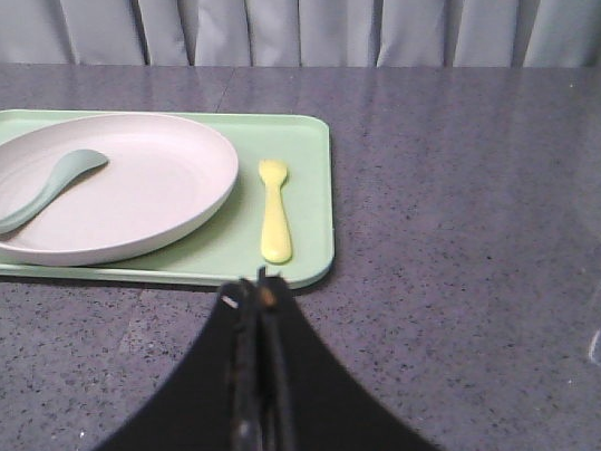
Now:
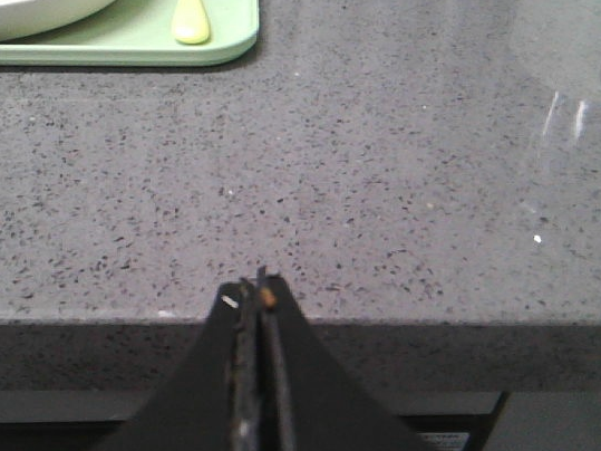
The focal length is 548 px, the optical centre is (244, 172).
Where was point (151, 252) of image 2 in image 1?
out of view
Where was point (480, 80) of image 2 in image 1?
[529, 322]
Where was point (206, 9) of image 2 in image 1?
[288, 218]
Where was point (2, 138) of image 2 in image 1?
[129, 368]
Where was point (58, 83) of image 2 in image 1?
[169, 302]
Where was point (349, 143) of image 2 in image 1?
[412, 394]
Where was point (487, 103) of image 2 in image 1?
[535, 352]
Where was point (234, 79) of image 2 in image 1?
[313, 306]
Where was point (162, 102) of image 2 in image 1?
hidden
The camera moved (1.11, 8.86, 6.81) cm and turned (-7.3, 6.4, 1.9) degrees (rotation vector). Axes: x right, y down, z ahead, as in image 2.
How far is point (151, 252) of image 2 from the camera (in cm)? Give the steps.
Match in image 1: out of view, so can't triangulate
Depth by eye: about 19.1 cm
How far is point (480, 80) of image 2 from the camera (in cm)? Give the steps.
Match in image 1: (529, 322)
Lens distortion: small
With the camera's turn undone = (529, 322) rotated by (7.3, -6.4, -1.9) degrees = (453, 236)
Parallax in y = 236 - 80 = 156 px
Pixels from centre = 236 - 172 = 64 px
Depth = (focal length * move down - pixels from centre * move ahead) / parallax = (548 * 8.86 - 64 * 6.81) / 156 = (4855.28 - 435.84) / 156 = 4419.44 / 156 = 28.3 cm
